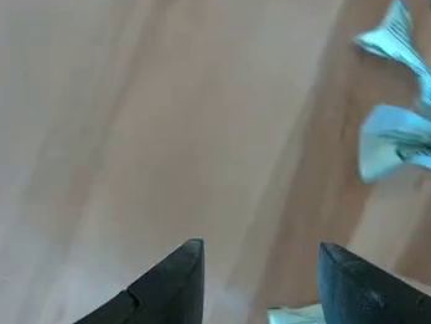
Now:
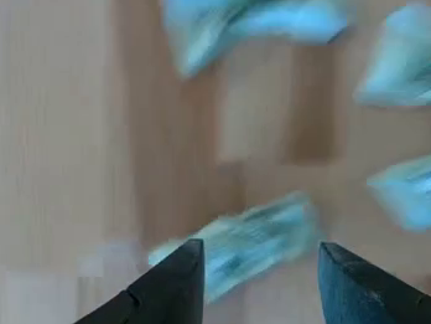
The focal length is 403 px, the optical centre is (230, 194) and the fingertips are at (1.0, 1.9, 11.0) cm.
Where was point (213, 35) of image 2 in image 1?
[389, 159]
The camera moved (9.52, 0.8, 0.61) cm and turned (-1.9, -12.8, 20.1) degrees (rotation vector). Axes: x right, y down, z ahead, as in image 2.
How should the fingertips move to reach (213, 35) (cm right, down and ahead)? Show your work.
Match in image 1: (389, 159)
Lens distortion: small
Without the rotation = (389, 159) rotated by (1.9, 12.8, -20.1) degrees = (476, 64)
Shift in x = 476 - 213 = 263 px
Pixels from centre = 476 - 230 = 246 px
Depth = (focal length * move right - pixels from centre * move ahead) / shift = (403 * 9.52 - 246 * 0.61) / 263 = (3836.56 - 150.06) / 263 = 3686.5 / 263 = 14.0 cm
Right of the camera = (x - centre x) * depth / focal length = (213 - 230) * 14.0 / 403 = -0.6 cm
Down from the camera = (y - centre y) * depth / focal length = (35 - 194) * 14.0 / 403 = -5.5 cm
Offset = (right, down, depth) - fingertips = (-0.6, -5.5, 14.0) - (1.0, 1.9, 11.0) = (-1.6, -7.4, 3.0) cm
Between the fingers? no
